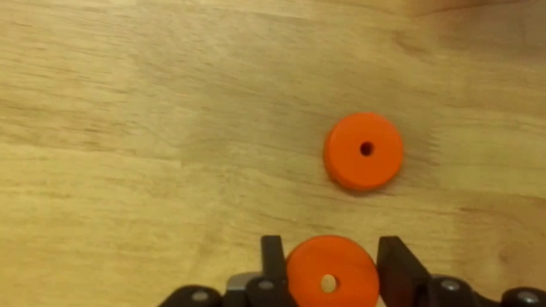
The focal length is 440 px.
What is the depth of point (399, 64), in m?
0.217
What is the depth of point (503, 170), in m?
0.218
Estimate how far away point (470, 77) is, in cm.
22.0
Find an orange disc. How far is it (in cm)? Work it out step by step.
Pixel: (364, 144)
Edge pixels: (323, 151), (403, 151)
Span in the image = 403 - 323 = 80 px
Physical span ≈ 3.7 cm
Distance = focal length * physical span / span in the image = 440 * 3.7 / 80 = 20.4 cm
